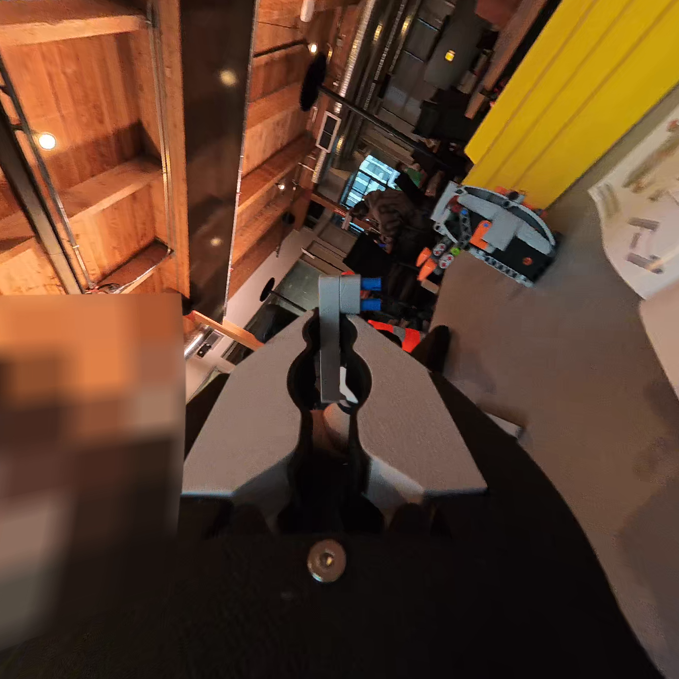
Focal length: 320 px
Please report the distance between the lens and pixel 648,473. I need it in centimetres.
14.9 centimetres

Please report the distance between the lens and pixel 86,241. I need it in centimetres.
326.6 centimetres

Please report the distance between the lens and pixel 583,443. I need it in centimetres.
18.5 centimetres

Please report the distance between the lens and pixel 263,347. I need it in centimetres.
10.6 centimetres

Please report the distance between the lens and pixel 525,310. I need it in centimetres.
31.4 centimetres

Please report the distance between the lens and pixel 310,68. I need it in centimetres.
236.8 centimetres

